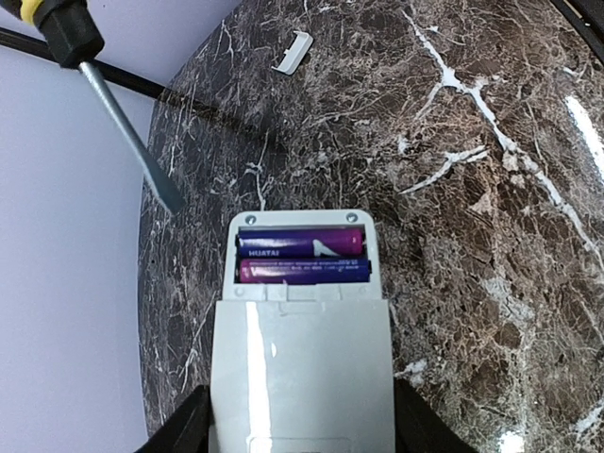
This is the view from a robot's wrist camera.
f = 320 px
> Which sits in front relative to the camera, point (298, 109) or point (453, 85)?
Point (453, 85).
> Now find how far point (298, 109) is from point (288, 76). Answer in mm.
~57mm.
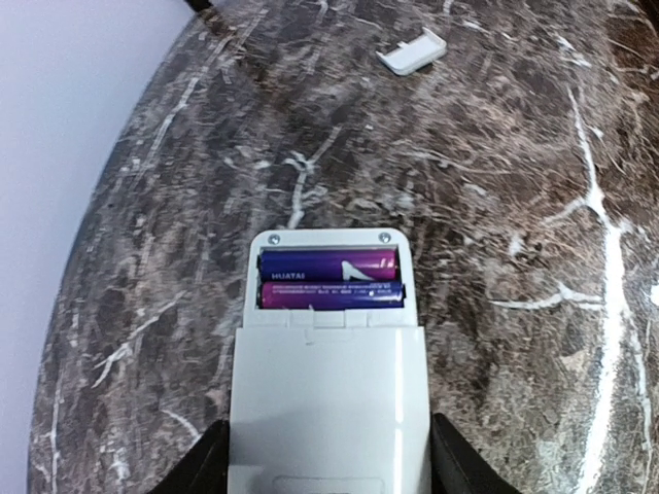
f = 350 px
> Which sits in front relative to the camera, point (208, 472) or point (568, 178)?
Point (208, 472).
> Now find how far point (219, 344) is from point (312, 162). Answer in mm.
~163mm.
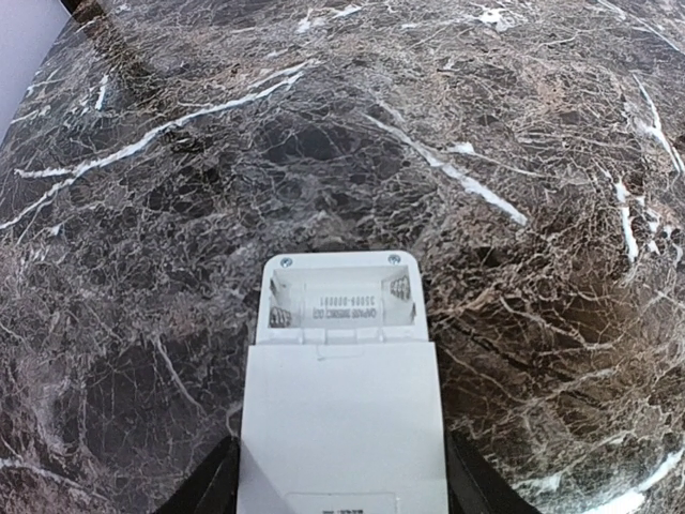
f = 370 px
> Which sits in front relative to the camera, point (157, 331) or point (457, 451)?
Point (457, 451).
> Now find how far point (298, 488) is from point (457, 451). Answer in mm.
~41mm.
